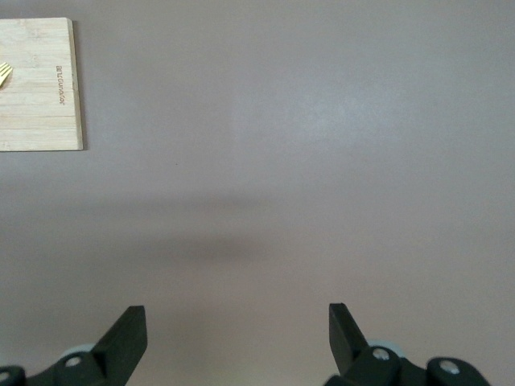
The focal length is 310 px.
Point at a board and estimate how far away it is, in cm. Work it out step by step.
Pixel: (40, 106)
Opposite edges: (38, 19), (41, 150)
Span in pixels = sqrt((41 - 38)^2 + (150 - 19)^2) = 131 px
Actual span ≈ 23.8 cm
Depth = focal length * actual span / span in pixels = 310 * 23.8 / 131 = 56.3 cm
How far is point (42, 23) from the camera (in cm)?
56.4
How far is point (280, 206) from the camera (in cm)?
60.6
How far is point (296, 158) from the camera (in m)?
0.59
